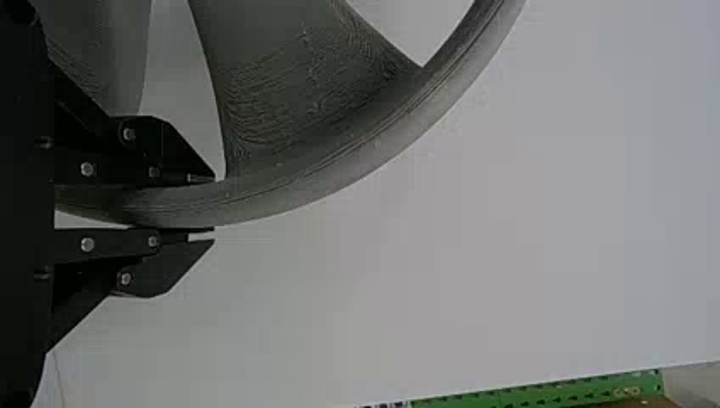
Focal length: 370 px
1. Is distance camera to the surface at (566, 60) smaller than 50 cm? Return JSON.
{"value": true}
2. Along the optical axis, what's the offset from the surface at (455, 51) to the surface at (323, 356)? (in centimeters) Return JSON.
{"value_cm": 14.4}
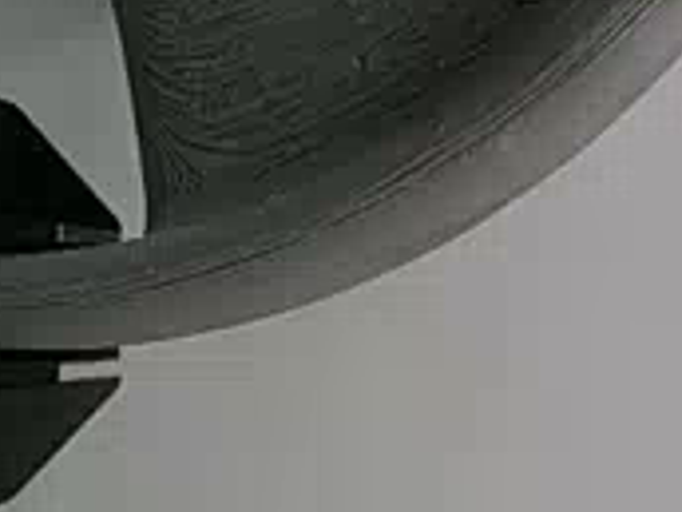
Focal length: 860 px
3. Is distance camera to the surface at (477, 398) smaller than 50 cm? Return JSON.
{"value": true}
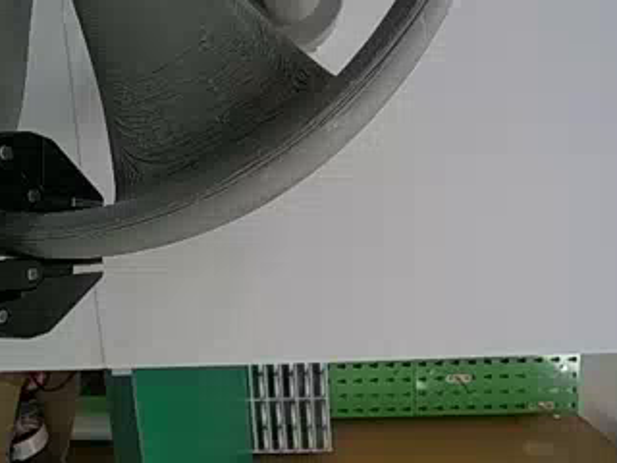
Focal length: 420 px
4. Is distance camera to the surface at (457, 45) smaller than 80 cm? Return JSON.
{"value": true}
